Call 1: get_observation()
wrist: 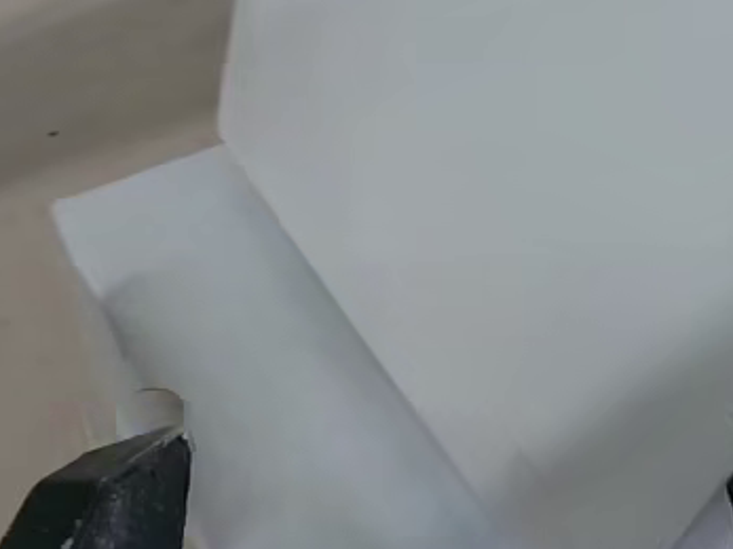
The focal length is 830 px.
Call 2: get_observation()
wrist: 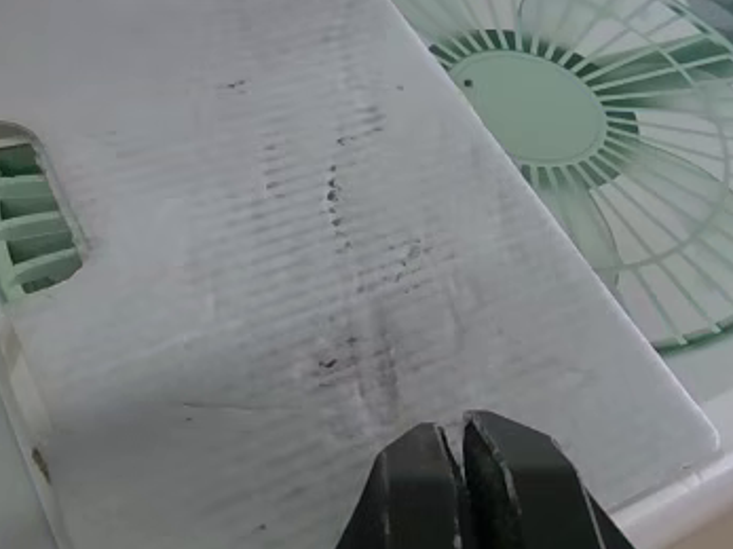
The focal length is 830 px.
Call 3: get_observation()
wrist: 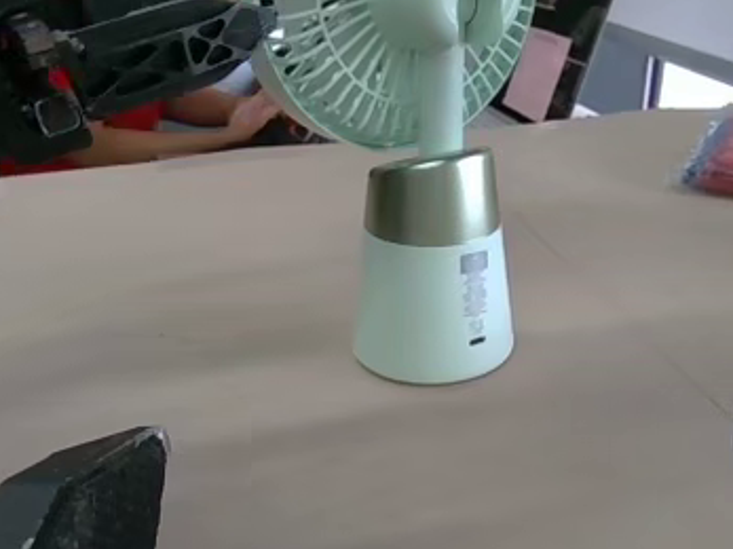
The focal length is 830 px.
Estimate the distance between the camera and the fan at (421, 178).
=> 36.4 cm
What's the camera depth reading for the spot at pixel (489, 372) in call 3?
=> 38.7 cm
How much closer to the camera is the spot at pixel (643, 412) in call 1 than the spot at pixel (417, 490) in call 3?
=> 22.3 cm
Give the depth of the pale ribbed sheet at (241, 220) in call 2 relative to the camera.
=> 12.4 cm
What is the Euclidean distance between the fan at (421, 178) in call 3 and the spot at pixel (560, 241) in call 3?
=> 19.1 cm
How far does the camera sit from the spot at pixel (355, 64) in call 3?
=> 35.7 cm
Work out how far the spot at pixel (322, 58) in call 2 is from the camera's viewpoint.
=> 14.7 cm
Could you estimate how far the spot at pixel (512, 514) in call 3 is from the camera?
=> 29.8 cm
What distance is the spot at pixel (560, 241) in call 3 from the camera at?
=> 52.6 cm
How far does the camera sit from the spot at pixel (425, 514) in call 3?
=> 30.0 cm
